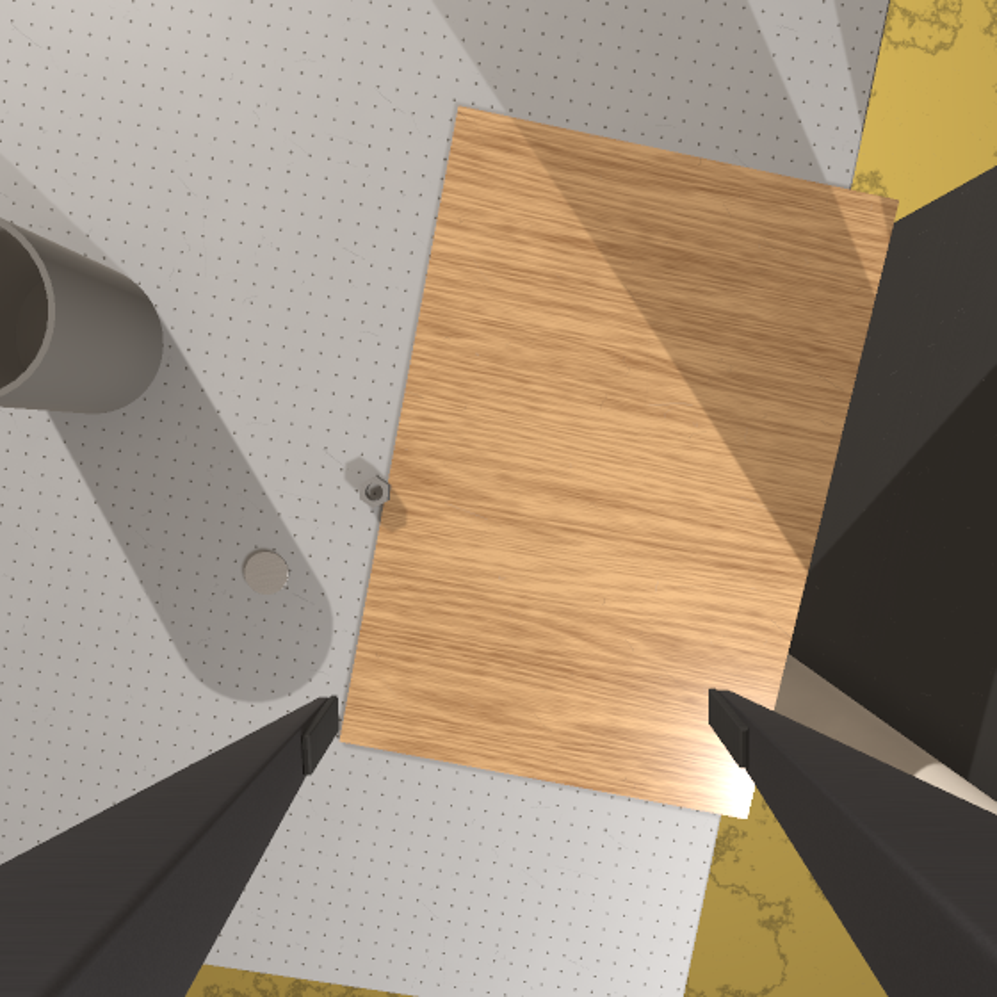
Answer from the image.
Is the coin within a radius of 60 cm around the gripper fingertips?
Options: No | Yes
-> Yes
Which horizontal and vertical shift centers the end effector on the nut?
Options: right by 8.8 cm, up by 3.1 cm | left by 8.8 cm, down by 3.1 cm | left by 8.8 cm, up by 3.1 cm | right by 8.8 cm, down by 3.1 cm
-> left by 8.8 cm, up by 3.1 cm
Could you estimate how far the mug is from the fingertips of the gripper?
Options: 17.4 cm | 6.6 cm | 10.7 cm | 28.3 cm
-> 28.3 cm
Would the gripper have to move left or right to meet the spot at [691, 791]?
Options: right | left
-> right
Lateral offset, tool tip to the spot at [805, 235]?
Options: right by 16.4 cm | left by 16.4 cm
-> right by 16.4 cm
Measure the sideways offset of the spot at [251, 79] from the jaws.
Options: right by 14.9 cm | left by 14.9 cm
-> left by 14.9 cm
